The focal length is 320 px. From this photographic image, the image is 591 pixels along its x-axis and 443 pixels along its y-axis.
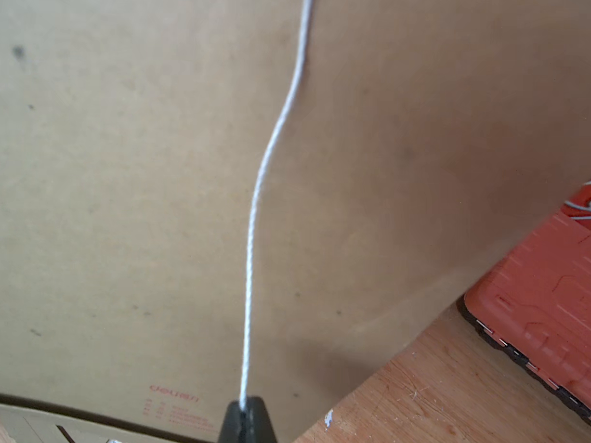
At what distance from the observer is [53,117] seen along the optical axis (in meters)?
0.069

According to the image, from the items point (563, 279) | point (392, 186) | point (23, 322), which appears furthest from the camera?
point (563, 279)

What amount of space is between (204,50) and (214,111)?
11mm

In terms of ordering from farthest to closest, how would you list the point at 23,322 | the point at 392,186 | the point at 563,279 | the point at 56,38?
1. the point at 563,279
2. the point at 23,322
3. the point at 392,186
4. the point at 56,38

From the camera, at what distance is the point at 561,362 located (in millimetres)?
390

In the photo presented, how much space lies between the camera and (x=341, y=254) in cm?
9.6

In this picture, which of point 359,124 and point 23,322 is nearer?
point 359,124

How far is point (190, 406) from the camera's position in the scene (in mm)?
149

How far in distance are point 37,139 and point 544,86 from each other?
0.112 meters

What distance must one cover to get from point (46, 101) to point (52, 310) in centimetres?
7.7

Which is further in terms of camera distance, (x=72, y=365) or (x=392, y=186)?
(x=72, y=365)

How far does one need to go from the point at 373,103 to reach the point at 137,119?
2.05 inches

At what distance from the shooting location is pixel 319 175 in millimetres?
82

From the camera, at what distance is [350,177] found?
82 millimetres

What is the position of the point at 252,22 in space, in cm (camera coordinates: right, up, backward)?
(-0.9, 3.5, -6.2)

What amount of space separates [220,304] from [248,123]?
6.0cm

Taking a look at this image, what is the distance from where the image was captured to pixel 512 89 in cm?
7.3

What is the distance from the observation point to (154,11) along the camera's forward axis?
59 millimetres

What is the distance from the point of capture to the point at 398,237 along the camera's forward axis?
94mm

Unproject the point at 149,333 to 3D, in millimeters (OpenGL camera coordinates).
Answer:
(-56, -40, -115)

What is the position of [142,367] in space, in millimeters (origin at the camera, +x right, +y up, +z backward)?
(-65, -58, -128)

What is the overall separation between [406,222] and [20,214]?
4.30 inches
